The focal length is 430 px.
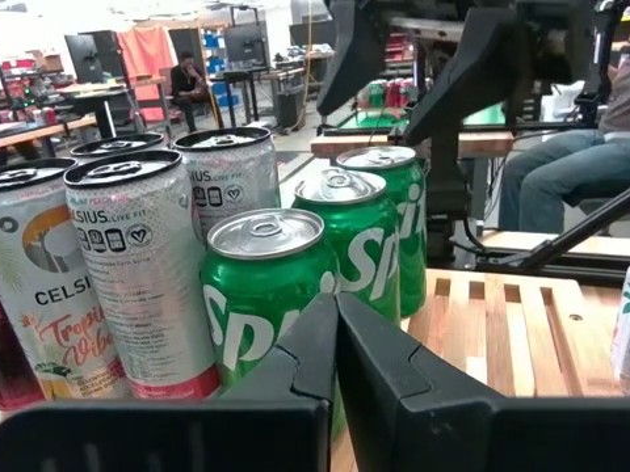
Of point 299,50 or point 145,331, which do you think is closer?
point 145,331

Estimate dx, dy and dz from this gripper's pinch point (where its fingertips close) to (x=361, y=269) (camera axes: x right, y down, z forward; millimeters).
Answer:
(19, -2, 120)

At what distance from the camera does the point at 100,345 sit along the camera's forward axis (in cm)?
22.3

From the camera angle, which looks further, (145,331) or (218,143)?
(218,143)

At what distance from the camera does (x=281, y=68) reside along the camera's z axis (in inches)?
206.81

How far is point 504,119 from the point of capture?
5.667 ft

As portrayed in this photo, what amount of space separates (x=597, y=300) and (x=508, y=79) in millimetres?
513

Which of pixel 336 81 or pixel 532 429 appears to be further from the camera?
pixel 336 81

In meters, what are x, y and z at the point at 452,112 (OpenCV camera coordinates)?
(0.077, -0.070, 0.243)

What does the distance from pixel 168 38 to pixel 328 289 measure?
17.355 feet

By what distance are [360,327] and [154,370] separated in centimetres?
16.2

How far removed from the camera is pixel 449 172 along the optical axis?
2.083ft

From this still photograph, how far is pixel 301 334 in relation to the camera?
79mm

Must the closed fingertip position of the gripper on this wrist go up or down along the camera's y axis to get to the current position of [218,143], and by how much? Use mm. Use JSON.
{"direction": "up", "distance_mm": 69}

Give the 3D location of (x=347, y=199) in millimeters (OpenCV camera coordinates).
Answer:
(16, -19, 221)

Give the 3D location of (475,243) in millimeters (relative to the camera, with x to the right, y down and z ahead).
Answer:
(278, 13, 748)

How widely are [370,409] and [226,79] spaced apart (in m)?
5.315

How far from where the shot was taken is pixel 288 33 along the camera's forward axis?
5.388m

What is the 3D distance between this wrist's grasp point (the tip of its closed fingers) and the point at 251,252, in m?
0.074

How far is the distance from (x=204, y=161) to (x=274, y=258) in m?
0.072

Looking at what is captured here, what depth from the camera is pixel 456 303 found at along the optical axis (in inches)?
13.58

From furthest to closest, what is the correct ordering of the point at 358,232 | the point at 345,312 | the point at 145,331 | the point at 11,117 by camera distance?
the point at 11,117 > the point at 358,232 > the point at 145,331 > the point at 345,312

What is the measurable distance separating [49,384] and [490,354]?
27.1 cm

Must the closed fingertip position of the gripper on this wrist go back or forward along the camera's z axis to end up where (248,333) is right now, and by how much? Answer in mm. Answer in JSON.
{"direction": "forward", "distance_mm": 73}

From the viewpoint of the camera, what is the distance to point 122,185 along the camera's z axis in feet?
0.566

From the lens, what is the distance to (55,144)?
349.2cm

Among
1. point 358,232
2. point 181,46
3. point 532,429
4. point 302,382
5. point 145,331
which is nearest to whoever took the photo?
point 532,429
